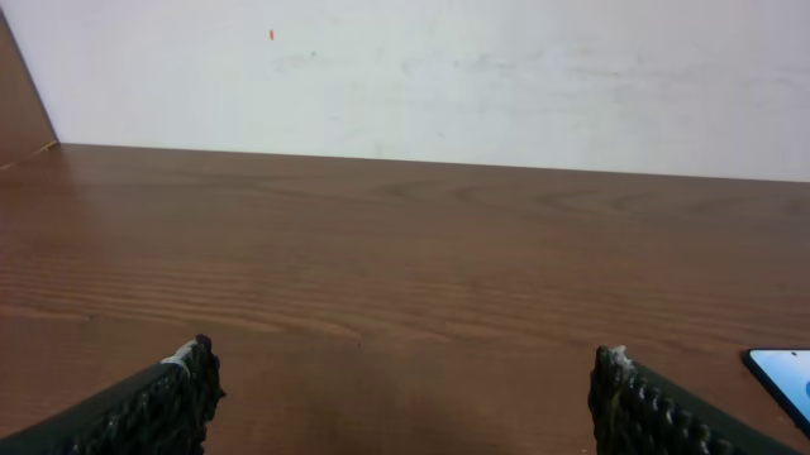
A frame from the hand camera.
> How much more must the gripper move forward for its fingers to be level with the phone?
0.153 metres
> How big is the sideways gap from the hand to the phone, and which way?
right by 0.270 metres
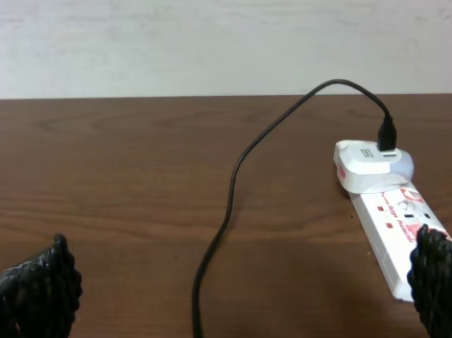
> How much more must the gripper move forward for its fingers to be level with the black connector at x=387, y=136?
0.238 metres
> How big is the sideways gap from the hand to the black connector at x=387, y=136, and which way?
right by 0.147 metres
